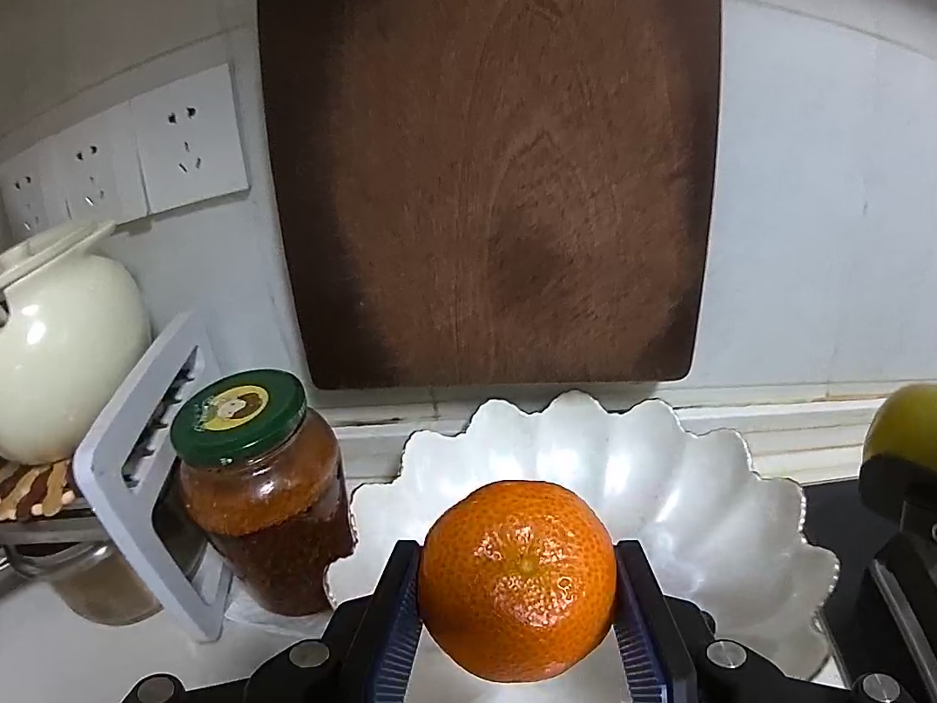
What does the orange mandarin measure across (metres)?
0.039

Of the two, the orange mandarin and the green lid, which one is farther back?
green lid

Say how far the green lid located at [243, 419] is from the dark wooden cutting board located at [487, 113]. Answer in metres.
0.214

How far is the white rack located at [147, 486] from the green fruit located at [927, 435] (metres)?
0.353

